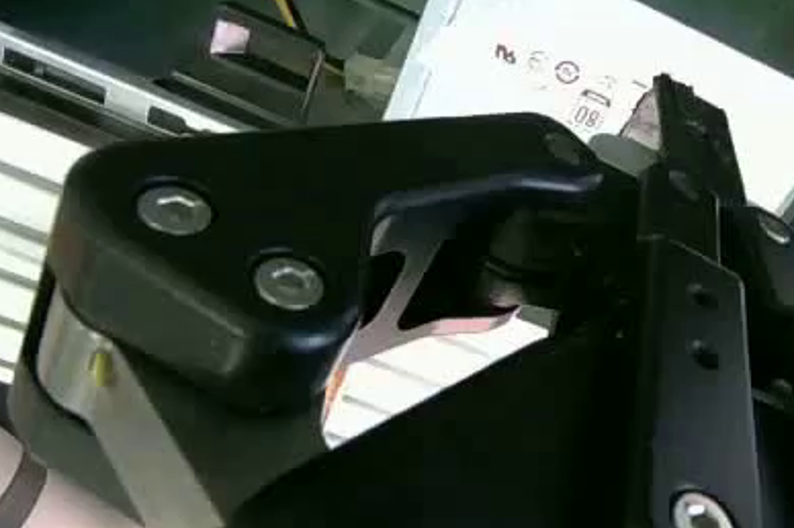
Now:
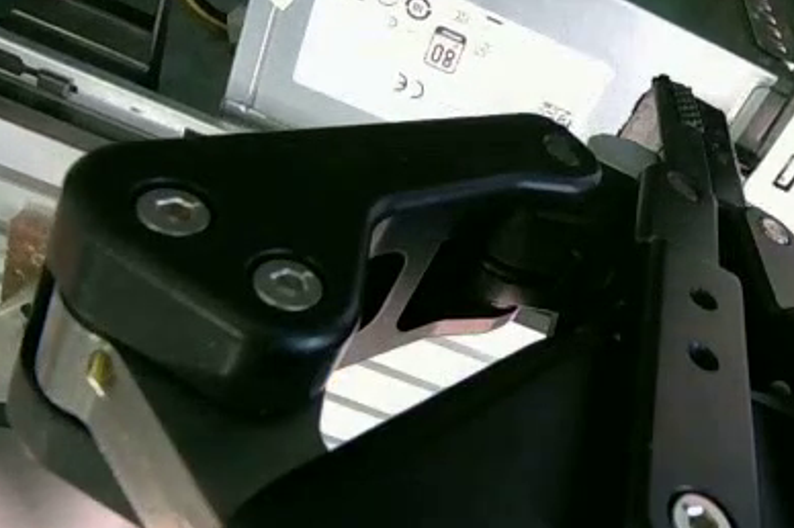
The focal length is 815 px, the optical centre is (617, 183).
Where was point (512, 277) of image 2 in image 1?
on the gripper
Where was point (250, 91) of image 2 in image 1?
hidden
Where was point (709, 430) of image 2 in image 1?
on the gripper
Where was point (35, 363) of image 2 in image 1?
on the gripper
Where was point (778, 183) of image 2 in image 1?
out of view
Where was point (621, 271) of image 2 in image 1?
on the gripper
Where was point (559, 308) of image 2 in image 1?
on the gripper
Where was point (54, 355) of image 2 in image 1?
on the gripper
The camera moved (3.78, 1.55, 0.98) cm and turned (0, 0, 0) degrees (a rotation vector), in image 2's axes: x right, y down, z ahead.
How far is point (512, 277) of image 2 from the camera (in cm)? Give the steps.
Match in image 1: it moves with the camera, so can't triangulate
Depth ≈ 11.2 cm
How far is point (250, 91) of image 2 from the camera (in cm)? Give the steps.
Match in image 1: hidden, so can't triangulate
Depth ≈ 22.3 cm
